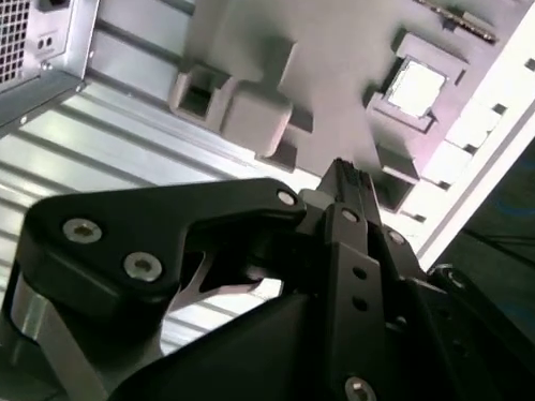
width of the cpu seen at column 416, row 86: 4 centimeters.
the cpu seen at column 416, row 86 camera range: 32 centimeters.
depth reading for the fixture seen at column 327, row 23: 31 centimeters.
